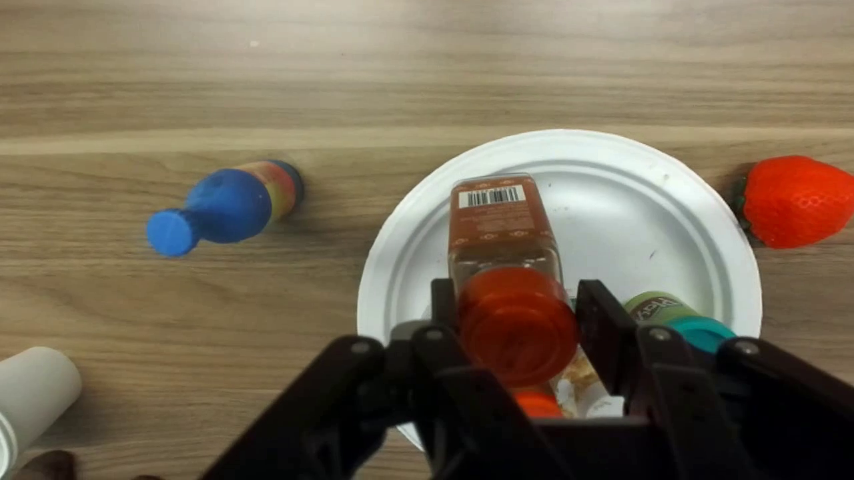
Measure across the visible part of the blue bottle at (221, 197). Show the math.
Real size ≈ 3.3 cm
Edges: (215, 172), (233, 243)
Size in pixels = √((233 - 215)² + (243 - 172)²) = 73 px
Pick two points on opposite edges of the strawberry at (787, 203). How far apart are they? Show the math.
Real size ≈ 4.4 cm
Edges: (787, 156), (787, 248)
Size in pixels = 248 - 156 = 92 px
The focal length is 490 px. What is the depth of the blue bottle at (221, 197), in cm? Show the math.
Distance from the camera = focal length × real size / size in pixels = 490 × 3.3 / 73 = 22.2 cm
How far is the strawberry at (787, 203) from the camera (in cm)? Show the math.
Distance from the camera = focal length × real size / size in pixels = 490 × 4.4 / 92 = 23.4 cm
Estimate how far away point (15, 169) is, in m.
0.28
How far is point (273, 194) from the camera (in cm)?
23.2
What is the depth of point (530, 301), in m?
0.16
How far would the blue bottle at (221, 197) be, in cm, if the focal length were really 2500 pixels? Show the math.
Distance from the camera = focal length × real size / size in pixels = 2500 × 3.3 / 73 = 113.0 cm
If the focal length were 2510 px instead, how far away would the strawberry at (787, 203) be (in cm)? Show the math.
Distance from the camera = focal length × real size / size in pixels = 2510 × 4.4 / 92 = 120.0 cm
